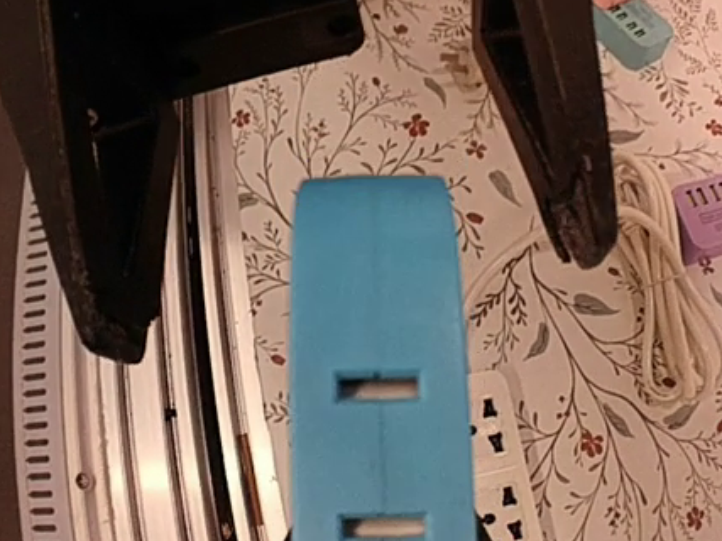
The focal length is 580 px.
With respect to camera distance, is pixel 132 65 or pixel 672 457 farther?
pixel 672 457

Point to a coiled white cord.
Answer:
[665,301]

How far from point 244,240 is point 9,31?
29.7 centimetres

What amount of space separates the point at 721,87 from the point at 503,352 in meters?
0.32

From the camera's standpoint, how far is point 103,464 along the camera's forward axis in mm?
319

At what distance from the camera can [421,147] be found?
15.59 inches

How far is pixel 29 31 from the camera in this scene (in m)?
0.08

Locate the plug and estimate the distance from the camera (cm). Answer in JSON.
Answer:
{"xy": [381, 403], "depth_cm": 4.6}

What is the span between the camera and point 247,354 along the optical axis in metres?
0.35

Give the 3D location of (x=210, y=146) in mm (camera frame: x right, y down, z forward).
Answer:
(-109, -89, 402)

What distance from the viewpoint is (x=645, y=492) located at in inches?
12.00

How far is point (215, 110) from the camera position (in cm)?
41.4

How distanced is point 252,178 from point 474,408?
0.21 m

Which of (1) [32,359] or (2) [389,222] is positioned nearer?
(2) [389,222]

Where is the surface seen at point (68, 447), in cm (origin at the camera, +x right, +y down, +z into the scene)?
(-18.3, 11.4, 32.2)

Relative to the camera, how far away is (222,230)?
14.84 inches

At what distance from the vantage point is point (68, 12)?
8.5 cm

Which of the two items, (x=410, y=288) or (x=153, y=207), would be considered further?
(x=153, y=207)

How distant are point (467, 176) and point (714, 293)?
0.20 metres
